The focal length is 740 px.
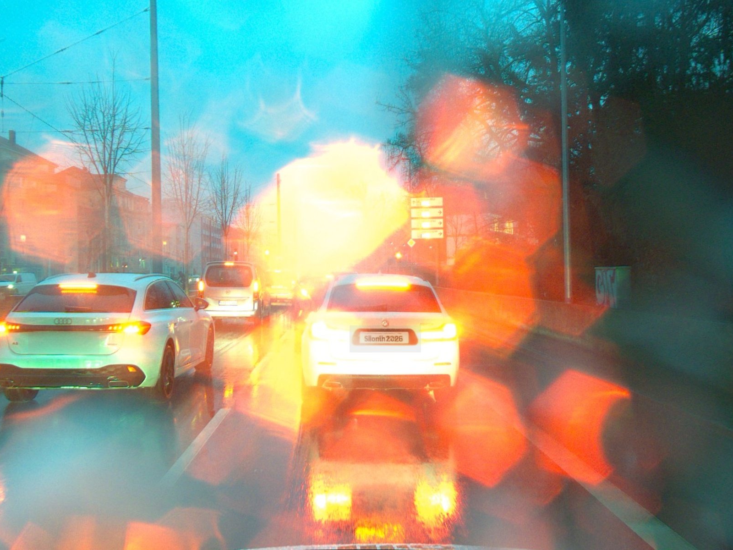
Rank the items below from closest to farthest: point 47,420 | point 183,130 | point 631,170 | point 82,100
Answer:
point 47,420 → point 631,170 → point 82,100 → point 183,130

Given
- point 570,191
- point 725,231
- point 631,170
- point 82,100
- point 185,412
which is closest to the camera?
point 185,412

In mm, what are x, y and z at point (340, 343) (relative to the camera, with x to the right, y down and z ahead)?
(-280, 685, 7786)

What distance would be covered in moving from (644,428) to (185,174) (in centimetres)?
2186

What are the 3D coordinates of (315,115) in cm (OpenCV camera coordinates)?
(-275, -826, 4019)

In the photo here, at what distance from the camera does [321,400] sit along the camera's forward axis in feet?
25.5

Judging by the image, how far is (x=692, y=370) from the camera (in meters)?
10.0

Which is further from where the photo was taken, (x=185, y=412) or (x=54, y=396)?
(x=185, y=412)

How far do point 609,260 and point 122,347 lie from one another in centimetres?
1443

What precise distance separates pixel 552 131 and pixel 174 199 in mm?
15659

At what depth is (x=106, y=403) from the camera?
756 centimetres

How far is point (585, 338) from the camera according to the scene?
14315 millimetres

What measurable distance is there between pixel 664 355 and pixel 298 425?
597 cm

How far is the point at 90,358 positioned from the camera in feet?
24.8

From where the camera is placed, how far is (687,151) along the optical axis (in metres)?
11.7

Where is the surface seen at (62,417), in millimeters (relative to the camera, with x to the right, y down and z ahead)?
(-3064, 1366, 7412)

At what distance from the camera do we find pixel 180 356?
7766mm

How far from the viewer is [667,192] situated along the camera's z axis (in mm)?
12419

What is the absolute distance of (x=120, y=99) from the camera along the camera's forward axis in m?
18.7

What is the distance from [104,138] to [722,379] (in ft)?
49.6

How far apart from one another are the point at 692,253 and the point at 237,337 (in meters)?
12.1

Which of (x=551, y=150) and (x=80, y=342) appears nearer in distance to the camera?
(x=80, y=342)

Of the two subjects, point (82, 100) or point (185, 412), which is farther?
point (82, 100)
